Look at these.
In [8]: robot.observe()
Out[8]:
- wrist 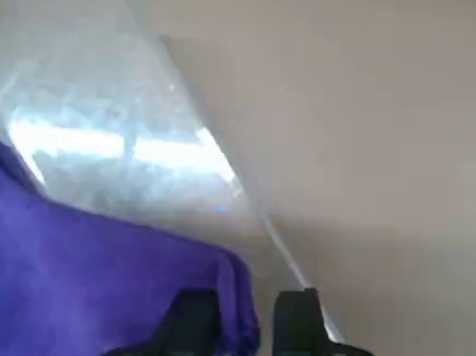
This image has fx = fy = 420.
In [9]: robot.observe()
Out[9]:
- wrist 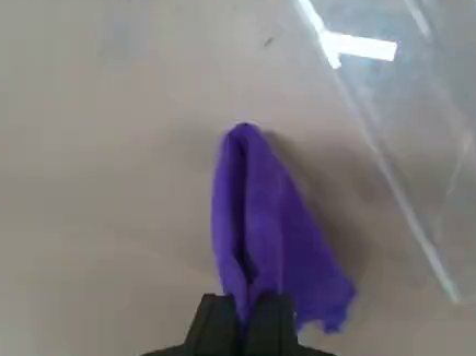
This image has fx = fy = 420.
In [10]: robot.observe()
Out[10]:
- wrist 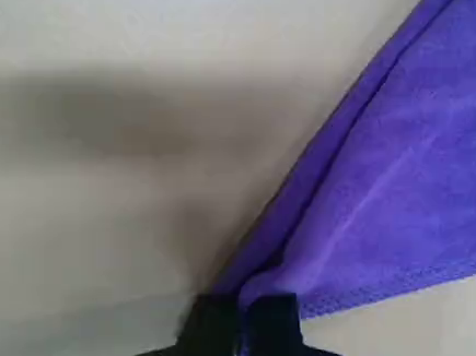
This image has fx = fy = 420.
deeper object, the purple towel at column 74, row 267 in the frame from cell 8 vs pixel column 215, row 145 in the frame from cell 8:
pixel column 215, row 145 in the frame from cell 8
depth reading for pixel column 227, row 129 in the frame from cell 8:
338 millimetres
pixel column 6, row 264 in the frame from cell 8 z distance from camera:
218 millimetres
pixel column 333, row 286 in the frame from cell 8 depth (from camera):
334 millimetres
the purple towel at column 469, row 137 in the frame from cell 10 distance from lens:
153 millimetres
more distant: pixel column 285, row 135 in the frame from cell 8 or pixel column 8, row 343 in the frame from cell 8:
pixel column 285, row 135 in the frame from cell 8
